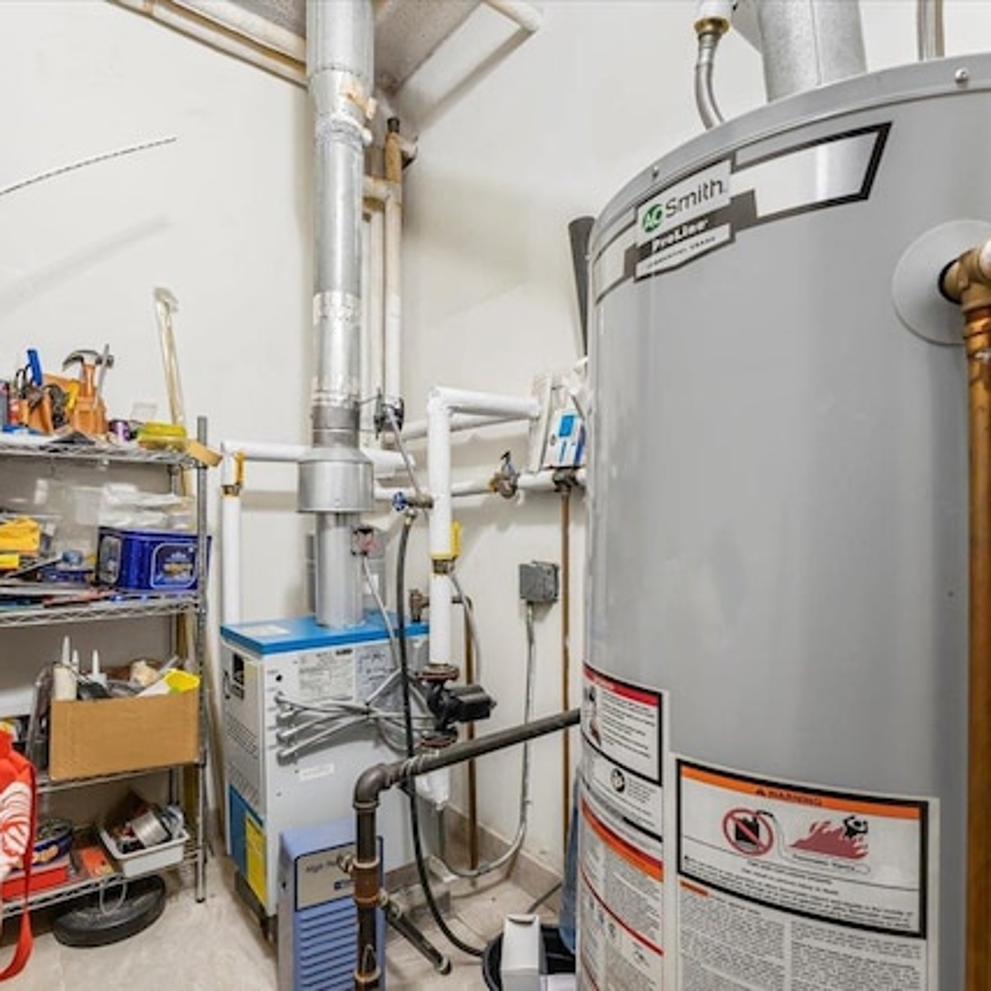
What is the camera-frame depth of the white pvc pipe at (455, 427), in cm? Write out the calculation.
Edge pixels: (404, 440), (521, 419)
Real span across the view ≈ 38.9 cm
Span in pixels = √((521 - 404)² + (440 - 419)²) = 119 px
Focal length ≈ 630 px
Depth = focal length · real span / span in pixels = 630 · 38.9 / 119 = 205.9 cm
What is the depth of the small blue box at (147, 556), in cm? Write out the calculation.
Edge pixels: (97, 558), (198, 563)
Real span across the view ≈ 28.1 cm
Span in pixels = √((198 - 97)² + (563 - 558)²) = 101 px
Depth = focal length · real span / span in pixels = 630 · 28.1 / 101 = 175.3 cm
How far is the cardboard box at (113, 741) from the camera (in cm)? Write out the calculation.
Edge pixels: (48, 742), (200, 730)
Real span across the view ≈ 38.5 cm
Span in pixels = √((200 - 48)² + (742 - 730)²) = 152 px
Depth = focal length · real span / span in pixels = 630 · 38.5 / 152 = 159.6 cm
